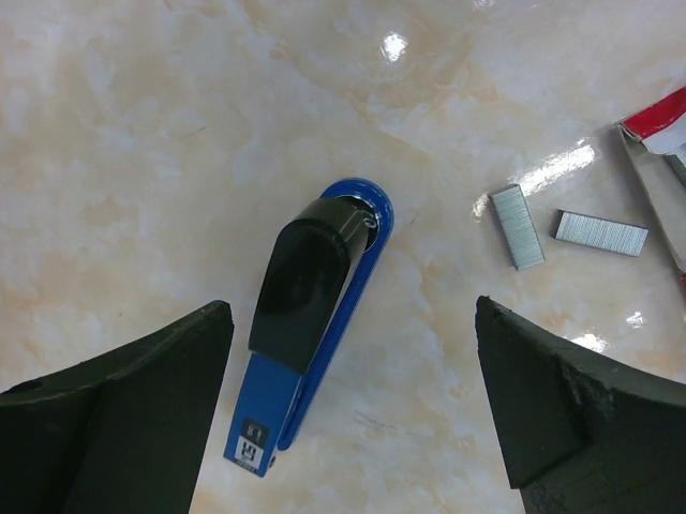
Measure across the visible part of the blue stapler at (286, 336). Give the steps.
True size ~ 15.0 cm
Edge pixels: (229, 459), (360, 179)
Size in the image = sqrt((360 - 229)**2 + (459 - 179)**2) = 309 px
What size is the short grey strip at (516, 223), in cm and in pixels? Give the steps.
True size ~ 3.6 cm
Edge pixels: (504, 189), (532, 266)
Size in the image = sqrt((532 - 504)**2 + (266 - 189)**2) = 82 px
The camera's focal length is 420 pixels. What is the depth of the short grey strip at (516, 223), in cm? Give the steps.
Distance from the camera = focal length * true size / size in the image = 420 * 3.6 / 82 = 18.4 cm
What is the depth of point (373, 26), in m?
0.180
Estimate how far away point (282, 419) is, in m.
0.180
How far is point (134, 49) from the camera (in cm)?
20.5
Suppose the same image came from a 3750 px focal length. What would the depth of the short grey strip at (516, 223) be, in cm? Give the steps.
Distance from the camera = focal length * true size / size in the image = 3750 * 3.6 / 82 = 164.6 cm
